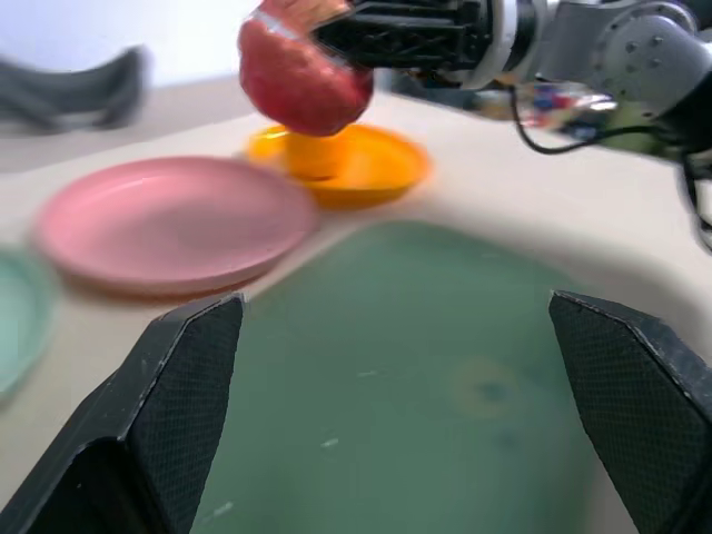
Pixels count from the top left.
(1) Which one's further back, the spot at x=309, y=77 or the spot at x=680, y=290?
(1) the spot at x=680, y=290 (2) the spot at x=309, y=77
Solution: 1
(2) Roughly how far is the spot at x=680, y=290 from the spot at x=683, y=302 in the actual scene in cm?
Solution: 1.5 cm.
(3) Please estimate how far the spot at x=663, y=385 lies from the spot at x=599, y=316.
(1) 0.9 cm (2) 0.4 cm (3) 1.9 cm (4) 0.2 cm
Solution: 3
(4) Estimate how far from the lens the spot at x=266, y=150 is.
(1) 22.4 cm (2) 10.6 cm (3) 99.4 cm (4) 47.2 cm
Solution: 4
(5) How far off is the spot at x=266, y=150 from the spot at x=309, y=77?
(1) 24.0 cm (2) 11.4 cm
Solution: 1
